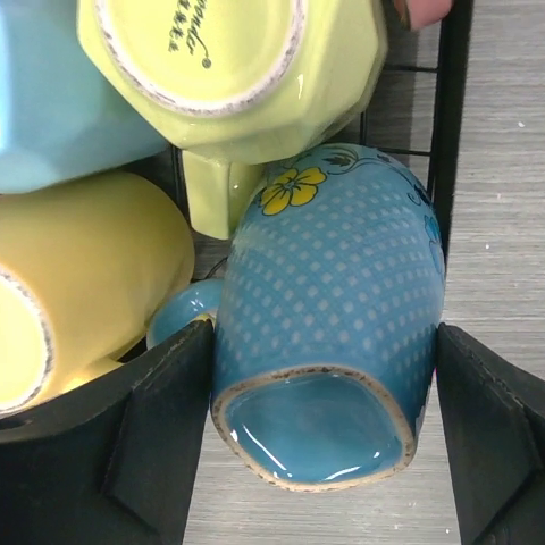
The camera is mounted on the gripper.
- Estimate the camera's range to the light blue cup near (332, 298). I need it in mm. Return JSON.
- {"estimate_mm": 123}
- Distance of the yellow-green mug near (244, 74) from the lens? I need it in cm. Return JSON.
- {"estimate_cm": 11.1}
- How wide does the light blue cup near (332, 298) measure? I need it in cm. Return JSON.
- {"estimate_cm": 6.0}
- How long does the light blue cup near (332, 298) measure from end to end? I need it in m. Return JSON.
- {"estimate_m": 0.105}
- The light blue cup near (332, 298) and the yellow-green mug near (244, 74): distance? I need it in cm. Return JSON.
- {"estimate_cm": 5.6}
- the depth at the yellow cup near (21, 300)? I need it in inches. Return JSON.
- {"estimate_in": 5.7}
